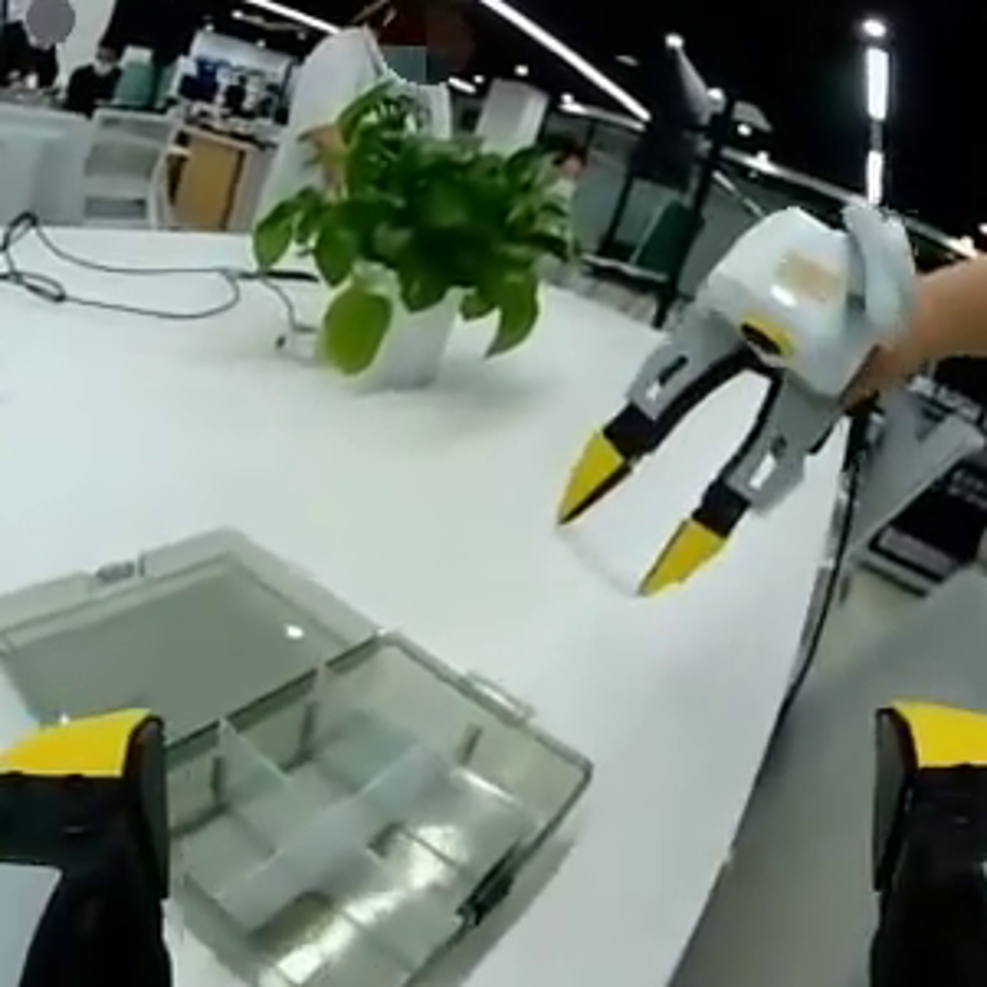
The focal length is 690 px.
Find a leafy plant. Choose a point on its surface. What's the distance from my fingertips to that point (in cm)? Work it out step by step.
Where the fingertips would meet: at (532, 739), depth ~ 11.6 cm
Leafy plant: at (437, 214), depth ~ 66.3 cm
Forward = object depth - fingertip depth = 66.3 - 11.6 = 54.7 cm
Right of the fingertips ~ -7.9 cm
Down from the fingertips ~ -25.8 cm
Straight-line distance = sqrt(forward**2 + right**2 + down**2) = sqrt(54.7**2 + (-7.9)**2 + (-25.8)**2) = 61.0 cm
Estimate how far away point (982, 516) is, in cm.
237.4
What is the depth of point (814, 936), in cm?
20.7
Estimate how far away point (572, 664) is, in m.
0.405
